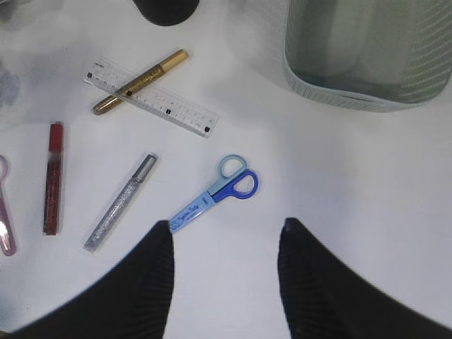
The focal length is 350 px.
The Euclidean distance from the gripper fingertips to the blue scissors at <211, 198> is 0.274 m.
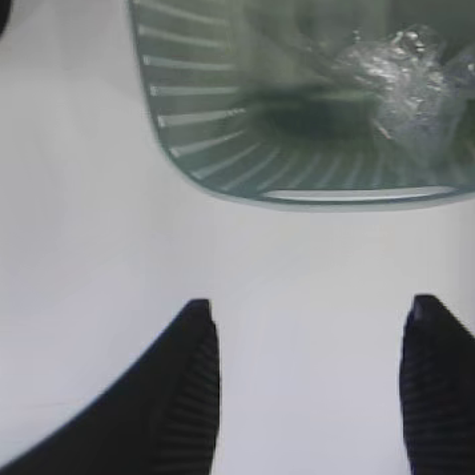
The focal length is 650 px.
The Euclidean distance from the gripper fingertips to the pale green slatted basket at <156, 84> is 0.149 m.
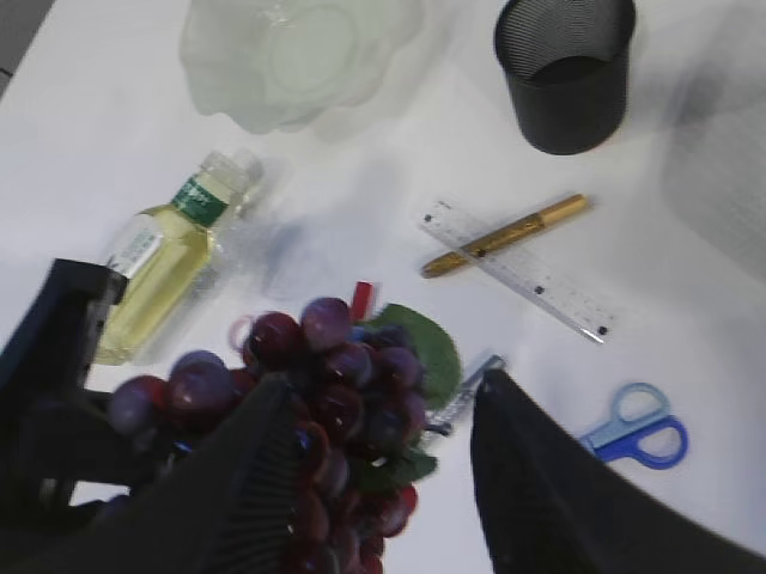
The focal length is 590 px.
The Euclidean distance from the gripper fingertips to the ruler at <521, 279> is 0.325 m.
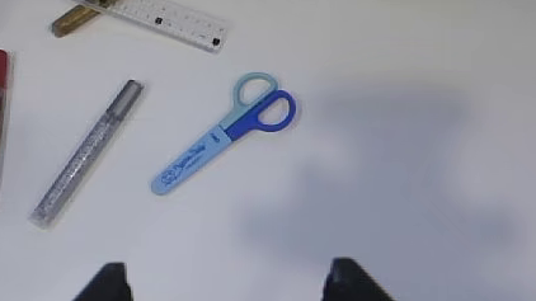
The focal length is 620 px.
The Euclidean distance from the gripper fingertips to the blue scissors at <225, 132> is 0.339 m.
